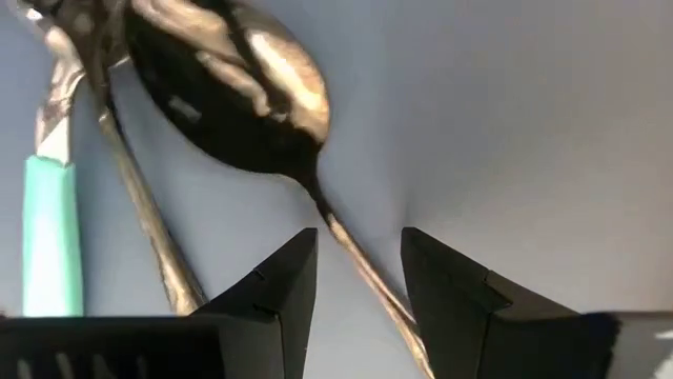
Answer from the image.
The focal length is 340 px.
Straight-line distance, the spot at pixel (64, 208) to the teal-handled utensil at (52, 232)? Answer in a sentence.
Answer:
The direct distance between the spot at pixel (64, 208) and the teal-handled utensil at (52, 232) works out to 0.009 m.
How much distance separates the camera from the teal-handled utensil at (52, 232)? Answer in a sentence.
Answer:
From the lens, the teal-handled utensil at (52, 232) is about 0.109 m away.
Does the spot at pixel (431, 247) appear deeper in the image than the spot at pixel (38, 271)?
Answer:
No.
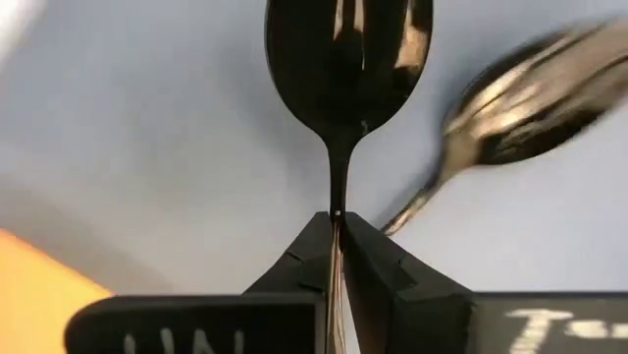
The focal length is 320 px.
Straight-line distance, the grey counter at (147, 117) to the dark spoon at (349, 59)? Answer in a sentence.
Answer:
The direct distance between the grey counter at (147, 117) and the dark spoon at (349, 59) works out to 0.078 m.
How much distance separates the camera from the grey counter at (147, 117)? Answer in a sentence.
Answer:
From the lens, the grey counter at (147, 117) is about 0.119 m away.
Does the spot at pixel (281, 151) appear deeper in the image than the dark spoon at (349, 59)?
Answer:
Yes.
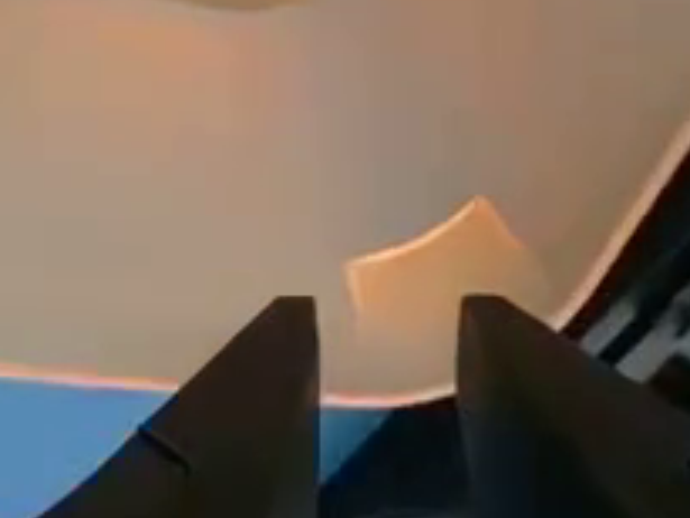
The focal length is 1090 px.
Straight-line distance, the spot at pixel (62, 442) to the orange wall at (79, 146)? Answer in a sentence.
Answer:
The direct distance between the spot at pixel (62, 442) and the orange wall at (79, 146) works out to 0.077 m.
How much distance separates the camera from the spot at pixel (48, 109)? Answer in a sentence.
Answer:
From the lens, the spot at pixel (48, 109) is about 0.154 m away.
Does the spot at pixel (577, 270) appear deeper in the image than the spot at pixel (102, 412)?
Answer:
No.
